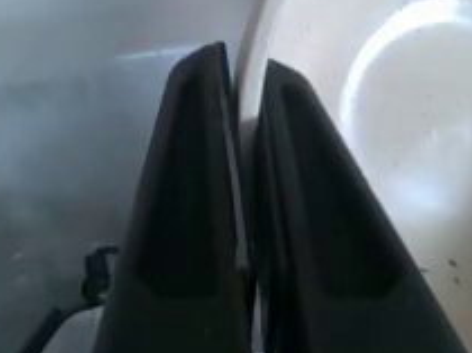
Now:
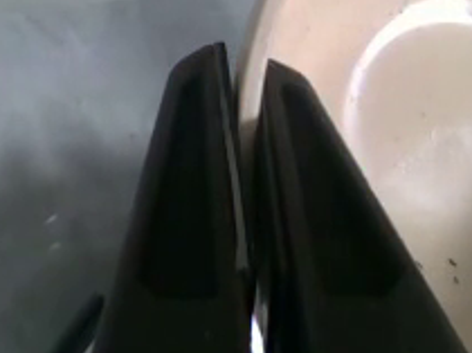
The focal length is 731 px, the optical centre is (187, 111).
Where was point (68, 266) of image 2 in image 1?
[38, 292]
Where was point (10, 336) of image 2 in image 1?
out of view
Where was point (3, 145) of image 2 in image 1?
out of view
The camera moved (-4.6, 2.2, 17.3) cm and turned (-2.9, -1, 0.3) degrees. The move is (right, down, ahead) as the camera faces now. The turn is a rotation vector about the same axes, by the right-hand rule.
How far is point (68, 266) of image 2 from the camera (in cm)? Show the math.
In image 1: (38, 292)
Lens distortion: small
With the camera's turn undone = (38, 292) rotated by (2.9, 1, -0.3) degrees = (54, 253)
Parallax in x = 54 - 68 = -14 px
Pixels from centre = 54 - 187 = -133 px
Depth = (focal length × move right - pixels from centre × move ahead) / parallax = (731 × (-4.6) - (-133) × 17.3) / (-14) = (-3362.6 - (-2300.9)) / (-14) = -1061.7 / (-14) = 75.8 cm
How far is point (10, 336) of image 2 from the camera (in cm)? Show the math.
In image 1: out of view, so can't triangulate
Depth ≈ 73.1 cm
